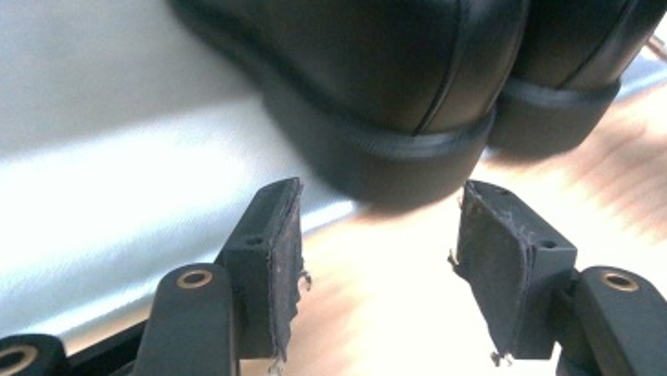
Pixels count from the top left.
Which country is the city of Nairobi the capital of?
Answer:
Nairobi is the capital of Kenya.
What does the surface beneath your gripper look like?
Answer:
Light brown, with a wood grain.
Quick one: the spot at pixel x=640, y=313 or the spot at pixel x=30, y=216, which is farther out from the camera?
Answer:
the spot at pixel x=30, y=216
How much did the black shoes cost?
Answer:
Can't tell from the photo.
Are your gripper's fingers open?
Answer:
Yes, they're apart.
